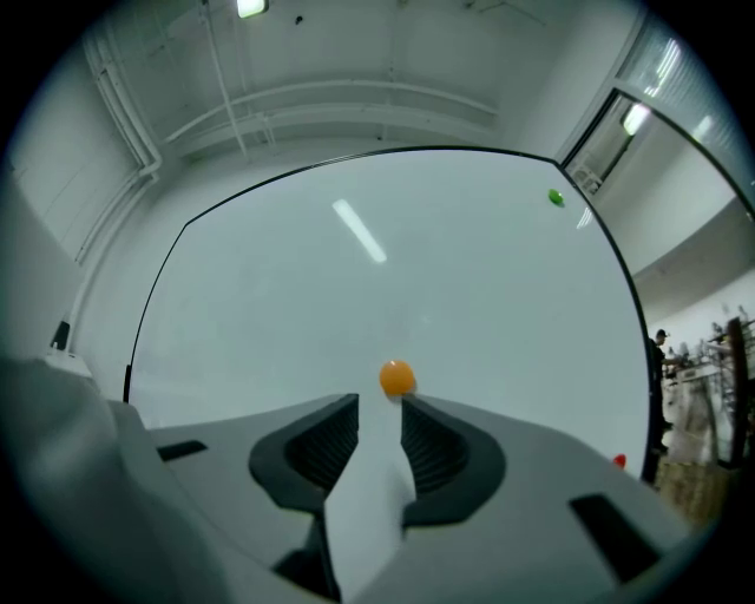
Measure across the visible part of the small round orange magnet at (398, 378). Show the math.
Actual span ≈ 3.0 cm
Opposite edges: (381, 386), (413, 372)
Span in the image = √((413 − 381)² + (386 − 372)²) = 35 px
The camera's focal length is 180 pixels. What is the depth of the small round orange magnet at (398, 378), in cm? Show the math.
Distance from the camera = focal length × actual span ÷ span in the image = 180 × 3.0 ÷ 35 = 15.4 cm
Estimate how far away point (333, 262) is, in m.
0.214
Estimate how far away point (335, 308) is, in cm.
18.8
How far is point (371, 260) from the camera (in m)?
0.205
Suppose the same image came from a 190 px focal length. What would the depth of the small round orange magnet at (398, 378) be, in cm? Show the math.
Distance from the camera = focal length × actual span ÷ span in the image = 190 × 3.0 ÷ 35 = 16.3 cm
